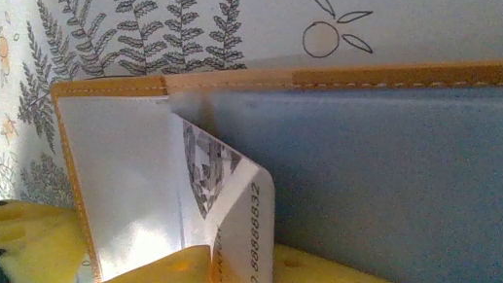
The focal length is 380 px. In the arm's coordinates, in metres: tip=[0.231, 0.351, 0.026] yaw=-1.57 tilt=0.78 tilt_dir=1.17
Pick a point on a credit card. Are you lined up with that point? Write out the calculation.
Credit card: pixel (228, 207)
Going straight down, the gripper lands at: (237, 264)
Offset right in the image: about 0.004 m
Offset up in the image: about 0.018 m
Image right, in the arm's axes = (cos(yaw), sin(yaw)) = (cos(-1.57), sin(-1.57)) = (0.001, -1.000)
Image up, in the arm's axes = (-sin(yaw), cos(yaw)) = (1.000, 0.001)
Move = offset right * image right + offset up * image up = 0.004 * (0.001, -1.000) + 0.018 * (1.000, 0.001) = (0.018, -0.004) m
Goal = tip + move = (0.231, 0.351) + (0.018, -0.004) = (0.249, 0.347) m
Distance to move = sqrt(0.018^2 + (-0.004)^2) = 0.018 m
Lined up (within 0.02 m)? 0.018 < 0.02, so yes
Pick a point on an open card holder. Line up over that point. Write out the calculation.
Open card holder: pixel (385, 178)
Going straight down, the gripper lands at: (237, 264)
Offset right in the image: about 0.032 m
Offset up in the image: about 0.027 m
Image right, in the arm's axes = (cos(yaw), sin(yaw)) = (cos(-1.57), sin(-1.57)) = (0.001, -1.000)
Image up, in the arm's axes = (-sin(yaw), cos(yaw)) = (1.000, 0.001)
Move = offset right * image right + offset up * image up = 0.032 * (0.001, -1.000) + 0.027 * (1.000, 0.001) = (0.027, -0.032) m
Goal = tip + move = (0.231, 0.351) + (0.027, -0.032) = (0.258, 0.319) m
Distance to move = sqrt(0.027^2 + (-0.032)^2) = 0.042 m
Lined up before moving (within 0.02 m)? 0.042 >= 0.02, so no
